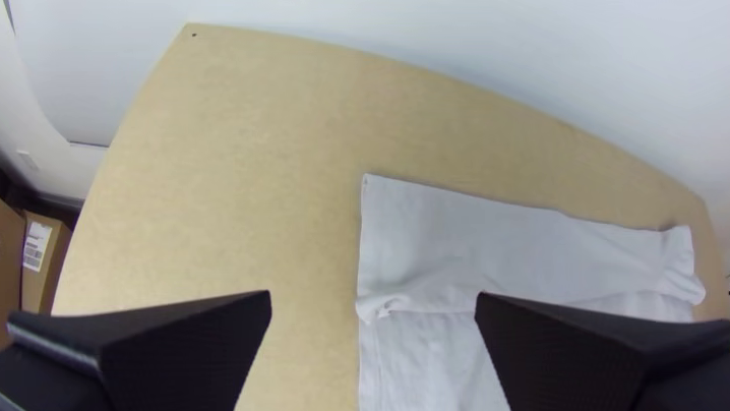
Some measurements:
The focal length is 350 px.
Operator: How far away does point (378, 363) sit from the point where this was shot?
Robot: 10.5 inches
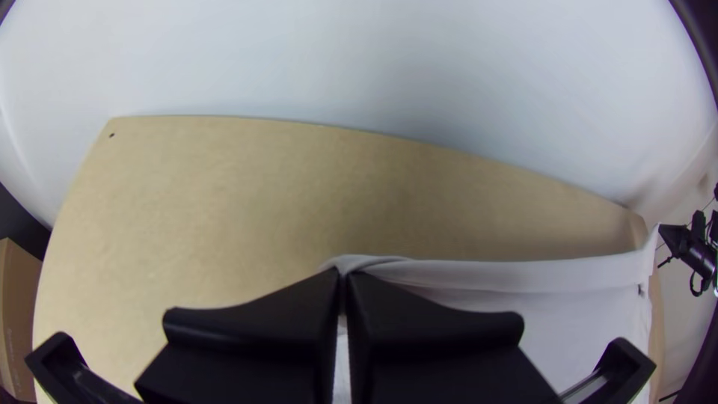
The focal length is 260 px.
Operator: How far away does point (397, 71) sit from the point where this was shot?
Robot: 7.5 inches
